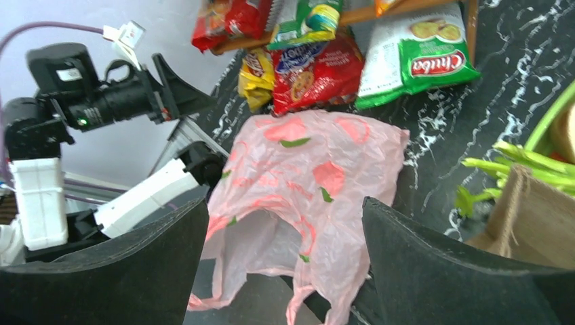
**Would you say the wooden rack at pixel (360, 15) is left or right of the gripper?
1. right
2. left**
1

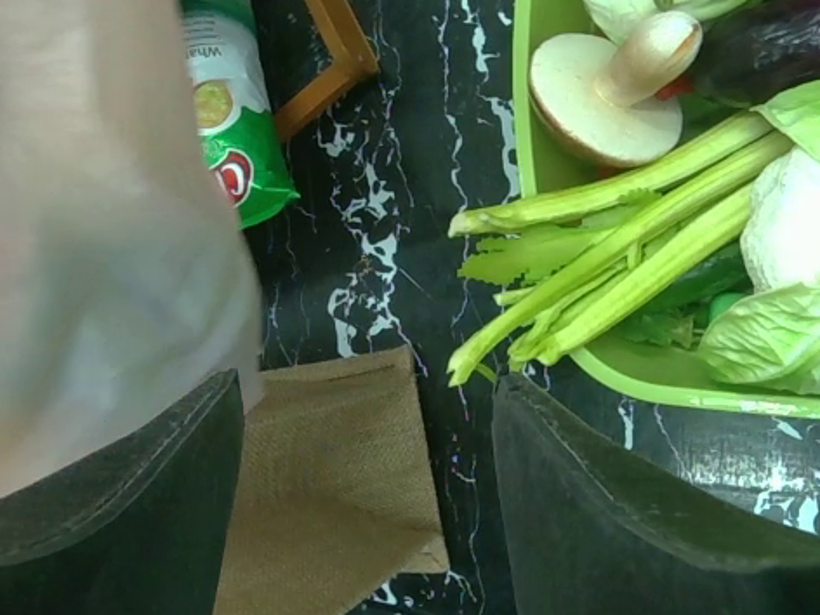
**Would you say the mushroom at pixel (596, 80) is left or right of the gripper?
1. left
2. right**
2

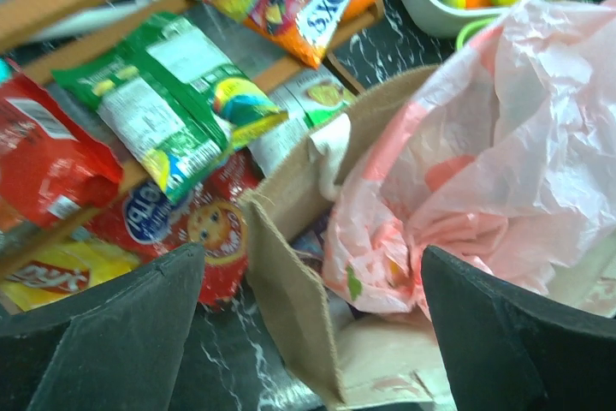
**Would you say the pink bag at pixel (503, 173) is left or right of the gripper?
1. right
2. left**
1

